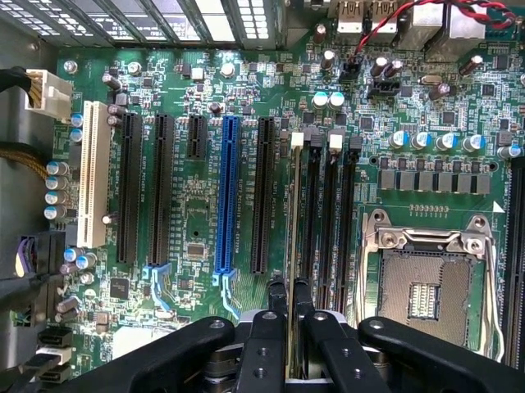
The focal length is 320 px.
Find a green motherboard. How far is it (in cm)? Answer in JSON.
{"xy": [429, 187], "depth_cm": 17.9}
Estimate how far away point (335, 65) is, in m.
0.188
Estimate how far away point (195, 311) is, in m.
0.197
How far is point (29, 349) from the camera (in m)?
0.199
